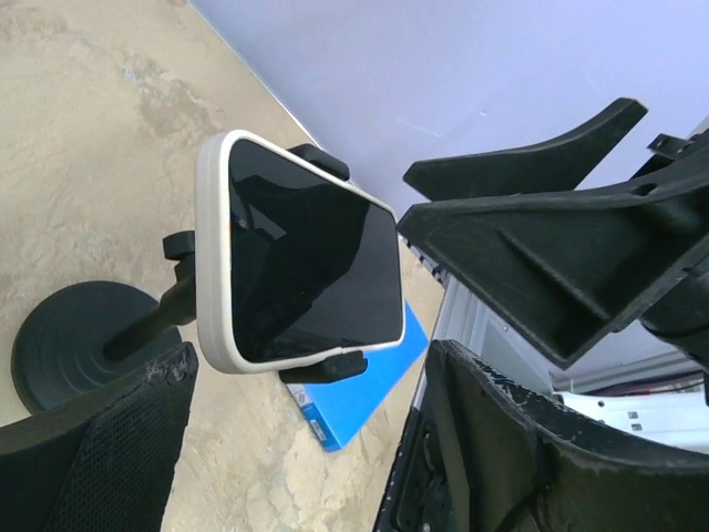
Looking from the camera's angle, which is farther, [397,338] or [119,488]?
[397,338]

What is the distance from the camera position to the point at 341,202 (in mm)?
202

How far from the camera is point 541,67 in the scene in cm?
51.9

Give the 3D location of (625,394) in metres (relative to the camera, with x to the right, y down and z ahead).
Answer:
(0.421, 0.199, 0.740)

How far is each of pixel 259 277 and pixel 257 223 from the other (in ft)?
0.056

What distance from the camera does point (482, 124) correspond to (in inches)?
22.88

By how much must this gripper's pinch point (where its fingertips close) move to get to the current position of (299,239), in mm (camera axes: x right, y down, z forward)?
(-9, -36, 24)

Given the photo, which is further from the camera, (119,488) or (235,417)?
(235,417)

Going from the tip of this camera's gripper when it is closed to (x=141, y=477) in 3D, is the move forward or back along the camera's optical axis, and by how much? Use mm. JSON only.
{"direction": "back", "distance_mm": 46}

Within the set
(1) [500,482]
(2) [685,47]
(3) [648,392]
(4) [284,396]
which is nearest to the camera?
(1) [500,482]

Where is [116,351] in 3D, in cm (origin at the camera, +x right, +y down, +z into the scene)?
(-15.7, 5.7, 31.0)

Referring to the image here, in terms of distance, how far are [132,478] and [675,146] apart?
229 millimetres

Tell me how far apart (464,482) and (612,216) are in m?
0.102

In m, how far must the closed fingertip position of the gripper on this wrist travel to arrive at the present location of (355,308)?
0.059

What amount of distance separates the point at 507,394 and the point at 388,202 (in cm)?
60.9

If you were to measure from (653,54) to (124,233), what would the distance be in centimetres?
52.9

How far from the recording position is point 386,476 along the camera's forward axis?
18.78 inches

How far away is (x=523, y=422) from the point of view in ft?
0.278

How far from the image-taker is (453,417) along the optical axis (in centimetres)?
13.1

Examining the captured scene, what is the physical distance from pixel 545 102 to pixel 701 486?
567mm

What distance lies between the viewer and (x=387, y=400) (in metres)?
0.519

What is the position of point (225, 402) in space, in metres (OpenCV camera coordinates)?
(-0.106, 0.113, 0.388)

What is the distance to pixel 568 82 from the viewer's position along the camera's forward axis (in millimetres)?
520

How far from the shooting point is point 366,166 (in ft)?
2.200

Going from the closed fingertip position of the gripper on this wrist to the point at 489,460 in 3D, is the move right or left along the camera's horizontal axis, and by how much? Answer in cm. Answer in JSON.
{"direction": "right", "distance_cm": 3.9}

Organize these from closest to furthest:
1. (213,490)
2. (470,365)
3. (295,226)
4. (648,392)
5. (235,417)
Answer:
(470,365) → (295,226) → (213,490) → (235,417) → (648,392)

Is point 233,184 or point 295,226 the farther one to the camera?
point 295,226
